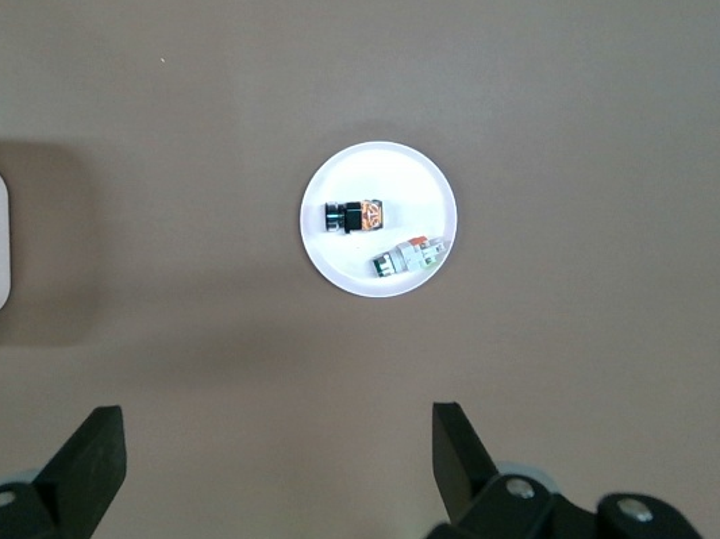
breadth of the small white plate (millimetres): 186
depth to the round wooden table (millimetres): Round wooden table not found.
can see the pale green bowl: No.
